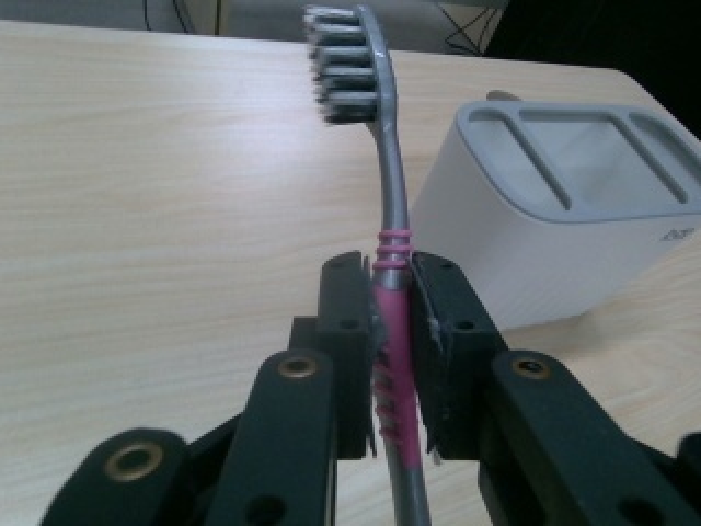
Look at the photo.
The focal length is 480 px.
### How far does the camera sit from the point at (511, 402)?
Depth: 66 millimeters.

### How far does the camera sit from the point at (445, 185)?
Depth: 221 millimeters.

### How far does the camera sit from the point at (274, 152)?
Depth: 334 millimeters.

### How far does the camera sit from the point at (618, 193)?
Depth: 268 millimeters.

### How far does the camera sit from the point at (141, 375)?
Depth: 219 millimeters.

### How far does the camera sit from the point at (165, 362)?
Depth: 225 millimeters.

